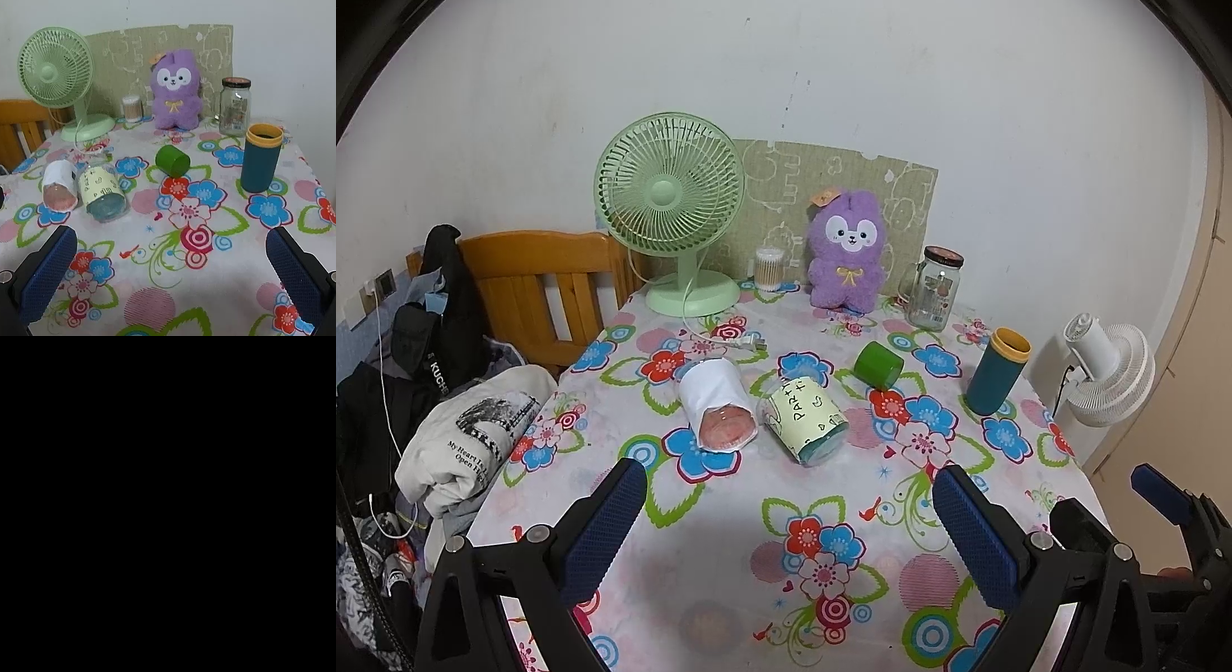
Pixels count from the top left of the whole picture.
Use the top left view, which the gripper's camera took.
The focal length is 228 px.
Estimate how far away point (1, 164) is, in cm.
89.6
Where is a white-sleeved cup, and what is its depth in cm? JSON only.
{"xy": [59, 184], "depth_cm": 33.6}
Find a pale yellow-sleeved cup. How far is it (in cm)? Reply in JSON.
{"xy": [103, 196], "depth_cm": 31.0}
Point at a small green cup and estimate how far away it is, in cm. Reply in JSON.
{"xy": [173, 160], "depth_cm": 40.8}
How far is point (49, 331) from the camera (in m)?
0.183
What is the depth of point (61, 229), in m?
0.099
